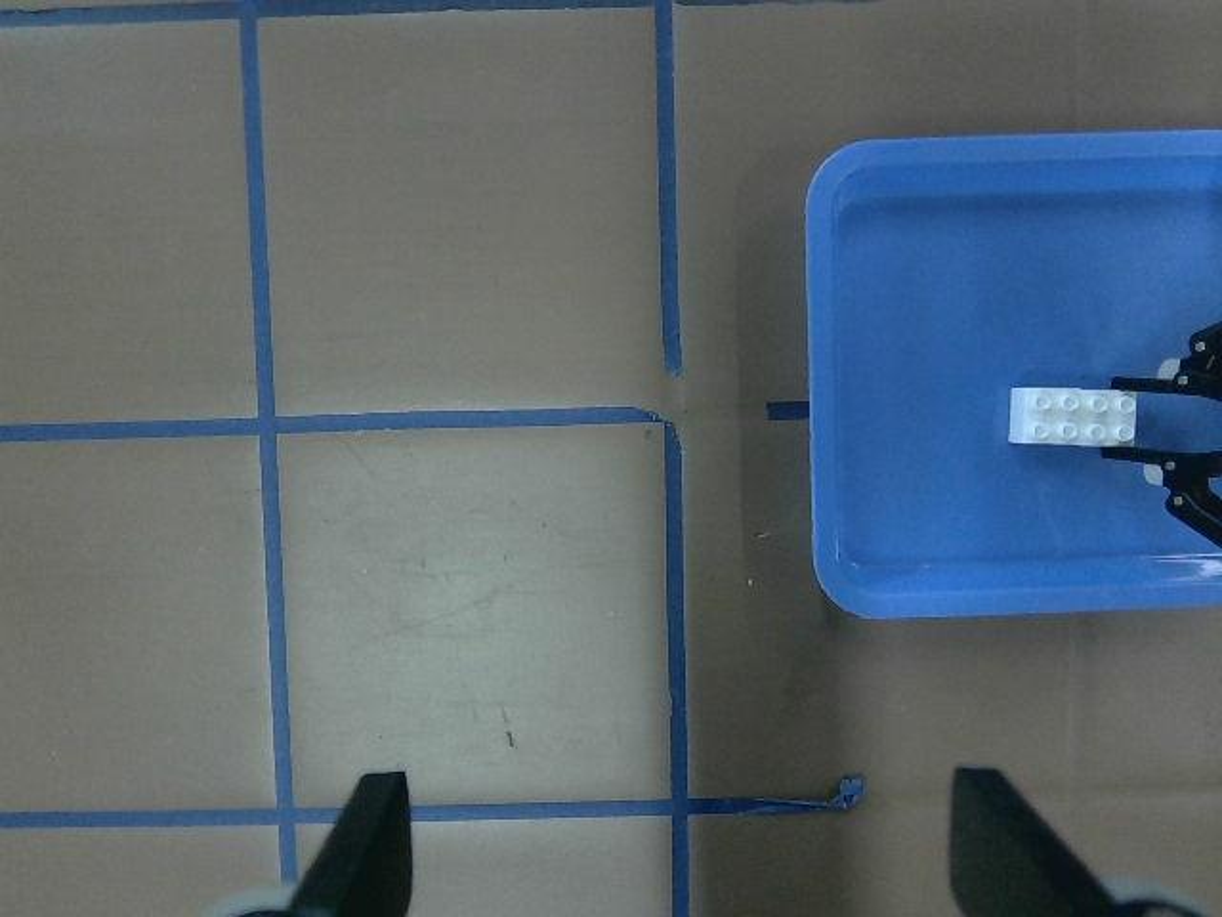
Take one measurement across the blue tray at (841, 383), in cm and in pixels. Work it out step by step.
Actual span ≈ 26.5 cm
Opposite edges: (1012, 136), (1022, 613)
Span in the image = √((1022 − 1012)² + (613 − 136)²) = 477 px
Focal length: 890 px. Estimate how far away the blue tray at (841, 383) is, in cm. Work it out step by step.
Depth = focal length × actual span ÷ span in the image = 890 × 26.5 ÷ 477 = 49.4 cm
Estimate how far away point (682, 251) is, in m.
0.52
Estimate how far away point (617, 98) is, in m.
0.51
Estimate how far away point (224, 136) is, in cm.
51.6
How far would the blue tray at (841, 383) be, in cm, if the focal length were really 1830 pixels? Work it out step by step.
Depth = focal length × actual span ÷ span in the image = 1830 × 26.5 ÷ 477 = 101.7 cm
